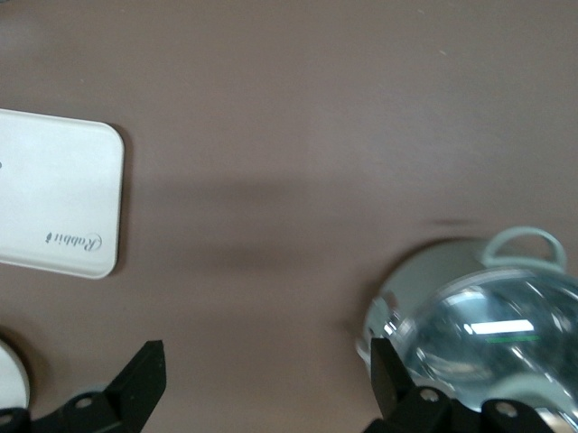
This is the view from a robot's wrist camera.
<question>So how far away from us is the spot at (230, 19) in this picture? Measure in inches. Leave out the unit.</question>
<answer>17.2</answer>
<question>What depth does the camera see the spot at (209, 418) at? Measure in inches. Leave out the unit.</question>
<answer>20.5</answer>
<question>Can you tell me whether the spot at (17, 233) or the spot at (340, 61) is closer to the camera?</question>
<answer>spot at (340, 61)</answer>
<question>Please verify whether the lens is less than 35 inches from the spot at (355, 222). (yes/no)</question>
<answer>Yes.</answer>
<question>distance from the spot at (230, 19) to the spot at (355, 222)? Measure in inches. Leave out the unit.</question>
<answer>11.9</answer>
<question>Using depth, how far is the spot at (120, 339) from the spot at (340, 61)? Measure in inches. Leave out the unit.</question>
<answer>19.6</answer>
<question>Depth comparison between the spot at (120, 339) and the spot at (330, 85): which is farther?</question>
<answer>spot at (120, 339)</answer>
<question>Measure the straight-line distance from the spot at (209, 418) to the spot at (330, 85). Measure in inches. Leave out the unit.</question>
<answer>19.9</answer>
